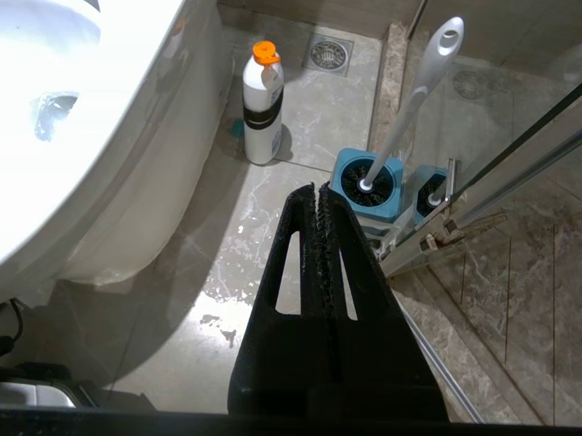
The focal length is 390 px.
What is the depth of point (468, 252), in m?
0.661
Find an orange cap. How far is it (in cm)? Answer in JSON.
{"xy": [264, 49], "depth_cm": 49.3}
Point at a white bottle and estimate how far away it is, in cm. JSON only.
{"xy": [264, 76], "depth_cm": 51.8}
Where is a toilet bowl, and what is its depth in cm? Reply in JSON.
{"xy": [56, 97], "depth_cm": 53.3}
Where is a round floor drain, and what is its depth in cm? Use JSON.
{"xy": [328, 53], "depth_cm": 82.7}
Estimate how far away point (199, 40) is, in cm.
43.3
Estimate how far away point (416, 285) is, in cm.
62.1
